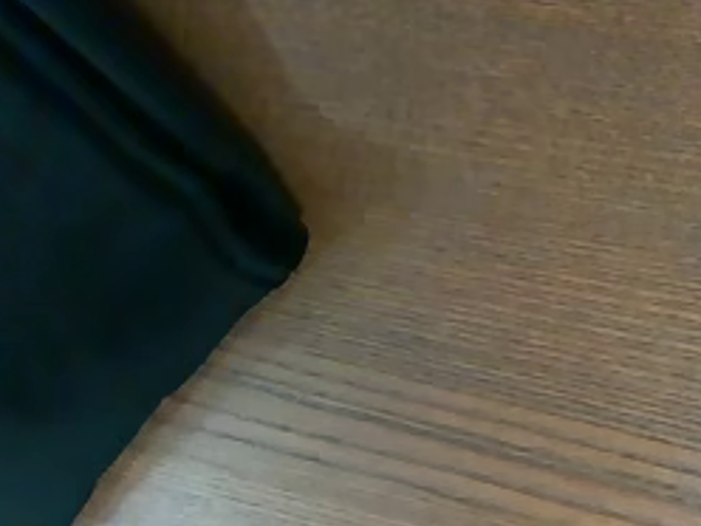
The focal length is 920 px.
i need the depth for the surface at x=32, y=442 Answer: Approx. 13.0 inches.
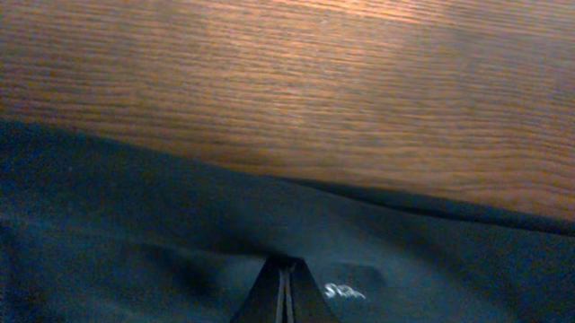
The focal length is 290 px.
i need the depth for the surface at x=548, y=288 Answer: Approx. 5.8 inches.
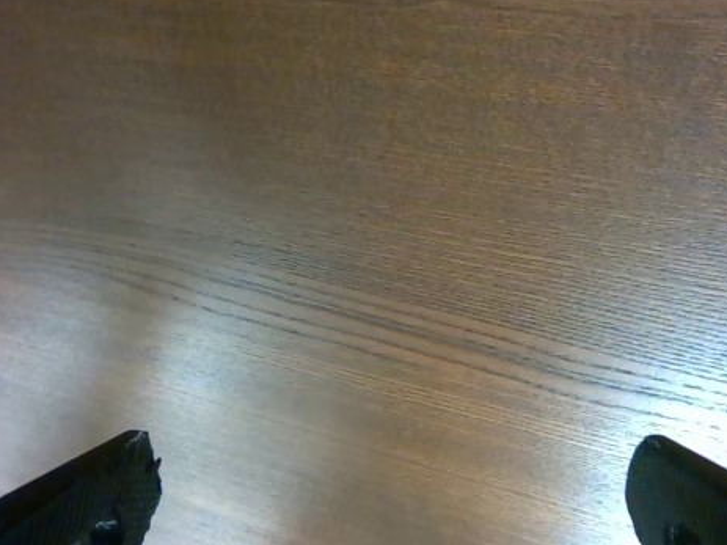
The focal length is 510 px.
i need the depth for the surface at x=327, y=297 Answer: Approx. 10.9 inches.
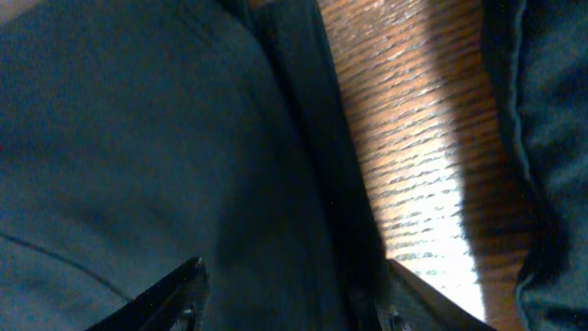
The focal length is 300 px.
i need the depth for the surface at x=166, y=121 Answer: Approx. 3.7 inches.
